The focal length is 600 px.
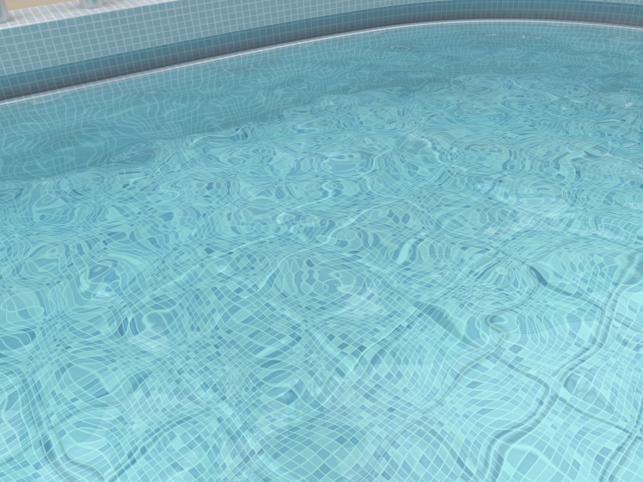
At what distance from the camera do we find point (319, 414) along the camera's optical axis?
1.23 metres

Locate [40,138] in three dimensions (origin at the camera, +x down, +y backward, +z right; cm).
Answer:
(-42, -249, -116)

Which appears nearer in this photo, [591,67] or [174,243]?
[174,243]

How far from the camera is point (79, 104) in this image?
2.79 metres

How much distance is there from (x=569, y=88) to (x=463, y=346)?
1746 millimetres

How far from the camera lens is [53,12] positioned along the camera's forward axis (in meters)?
2.88

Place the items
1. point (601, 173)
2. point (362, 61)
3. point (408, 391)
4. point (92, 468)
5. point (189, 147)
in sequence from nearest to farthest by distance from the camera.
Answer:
point (92, 468), point (408, 391), point (601, 173), point (189, 147), point (362, 61)

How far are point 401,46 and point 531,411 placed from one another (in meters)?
2.50

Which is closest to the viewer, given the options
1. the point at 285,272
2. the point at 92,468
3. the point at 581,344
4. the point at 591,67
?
the point at 92,468

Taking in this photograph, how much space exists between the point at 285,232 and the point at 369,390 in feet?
2.17

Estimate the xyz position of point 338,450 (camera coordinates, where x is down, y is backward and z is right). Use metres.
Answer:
(0.40, -1.16, 0.03)

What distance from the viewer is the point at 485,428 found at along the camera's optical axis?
118cm

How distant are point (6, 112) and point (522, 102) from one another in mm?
2302

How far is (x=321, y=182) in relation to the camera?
2.05 m

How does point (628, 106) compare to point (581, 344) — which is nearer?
point (581, 344)

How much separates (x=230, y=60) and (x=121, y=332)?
212cm

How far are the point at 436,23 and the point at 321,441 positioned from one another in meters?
3.03

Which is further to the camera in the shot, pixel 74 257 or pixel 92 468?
pixel 74 257

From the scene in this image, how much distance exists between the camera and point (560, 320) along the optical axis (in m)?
1.43

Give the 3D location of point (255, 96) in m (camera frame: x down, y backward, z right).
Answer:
(-0.67, -2.76, -0.30)

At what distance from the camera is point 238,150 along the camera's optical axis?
7.52 feet

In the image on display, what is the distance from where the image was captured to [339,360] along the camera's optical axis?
1.35m

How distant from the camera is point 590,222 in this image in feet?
5.78
